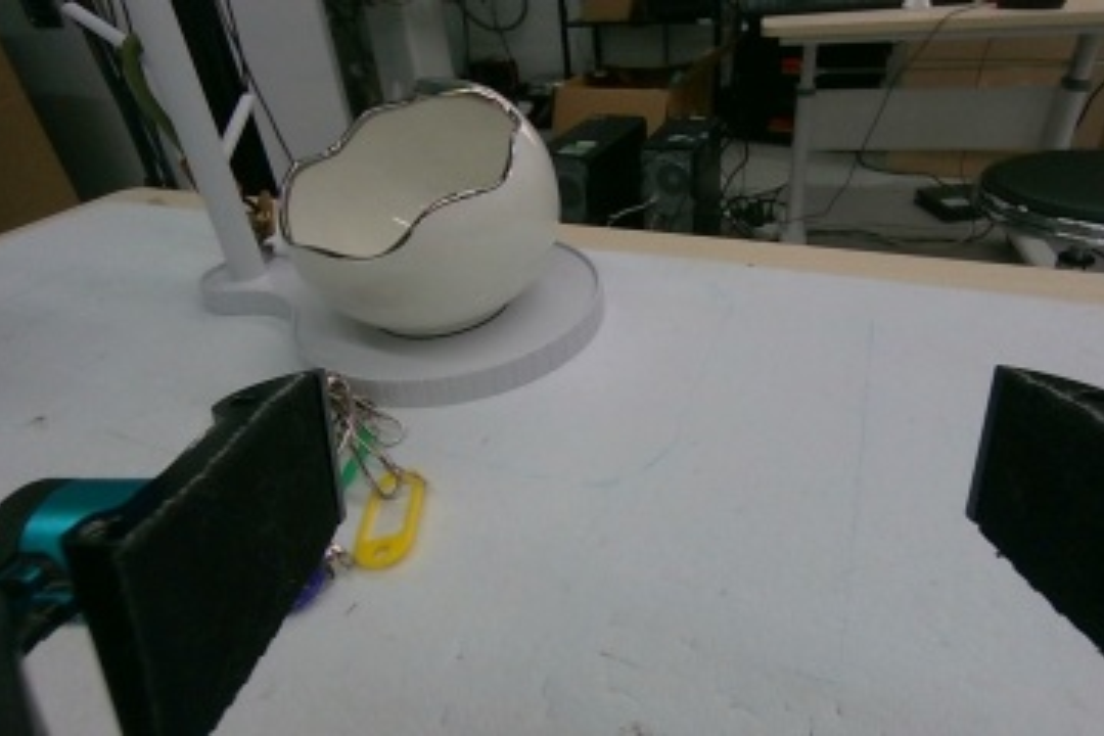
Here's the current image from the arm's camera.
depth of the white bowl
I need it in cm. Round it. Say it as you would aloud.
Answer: twenty-eight centimetres
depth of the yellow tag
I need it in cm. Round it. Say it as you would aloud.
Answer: twenty-three centimetres
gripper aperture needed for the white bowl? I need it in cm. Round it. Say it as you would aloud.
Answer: twelve centimetres
